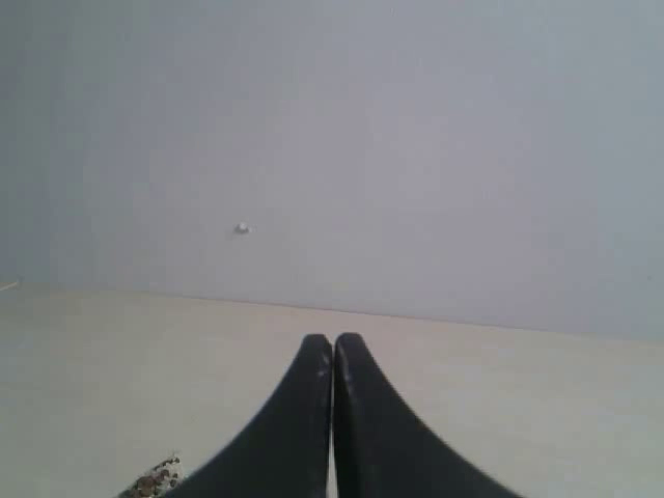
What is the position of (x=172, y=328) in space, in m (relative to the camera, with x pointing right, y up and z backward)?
(-0.227, -0.143, -0.739)

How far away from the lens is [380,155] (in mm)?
684

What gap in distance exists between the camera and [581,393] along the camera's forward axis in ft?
1.761

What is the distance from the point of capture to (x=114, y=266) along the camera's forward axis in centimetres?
90.4

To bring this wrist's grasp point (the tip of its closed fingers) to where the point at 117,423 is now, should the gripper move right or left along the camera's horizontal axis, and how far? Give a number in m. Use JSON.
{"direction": "left", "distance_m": 0.220}

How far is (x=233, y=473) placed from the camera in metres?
0.065

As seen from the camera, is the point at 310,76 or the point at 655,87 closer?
the point at 655,87

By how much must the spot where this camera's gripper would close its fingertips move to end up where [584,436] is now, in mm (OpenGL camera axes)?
(234, -159, -355)

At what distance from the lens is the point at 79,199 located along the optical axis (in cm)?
88.4

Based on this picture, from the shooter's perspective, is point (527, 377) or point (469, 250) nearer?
point (527, 377)

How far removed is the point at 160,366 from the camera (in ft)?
2.099

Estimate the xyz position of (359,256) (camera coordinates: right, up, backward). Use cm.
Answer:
(4.2, -4.0, -73.7)

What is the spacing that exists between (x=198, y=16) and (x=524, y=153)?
472 millimetres

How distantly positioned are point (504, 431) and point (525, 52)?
415 mm

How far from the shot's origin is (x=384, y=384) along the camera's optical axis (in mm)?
94

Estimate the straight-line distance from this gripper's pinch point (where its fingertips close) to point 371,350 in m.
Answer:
0.543

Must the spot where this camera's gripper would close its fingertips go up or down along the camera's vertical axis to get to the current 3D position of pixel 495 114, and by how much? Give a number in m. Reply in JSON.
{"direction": "up", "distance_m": 0.171}

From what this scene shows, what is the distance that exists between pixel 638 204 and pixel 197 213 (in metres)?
0.606

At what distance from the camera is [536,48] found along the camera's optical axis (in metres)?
0.593

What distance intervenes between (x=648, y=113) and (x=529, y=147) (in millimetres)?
126

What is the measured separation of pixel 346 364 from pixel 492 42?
593 mm

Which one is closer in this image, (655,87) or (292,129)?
(655,87)

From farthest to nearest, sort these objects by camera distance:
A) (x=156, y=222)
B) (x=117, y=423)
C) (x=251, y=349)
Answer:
(x=156, y=222), (x=251, y=349), (x=117, y=423)

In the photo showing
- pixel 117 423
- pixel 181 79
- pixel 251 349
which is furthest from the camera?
pixel 181 79

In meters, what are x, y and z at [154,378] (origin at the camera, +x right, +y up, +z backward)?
(-0.211, -0.179, -0.617)

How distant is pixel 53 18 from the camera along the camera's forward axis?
0.792 metres
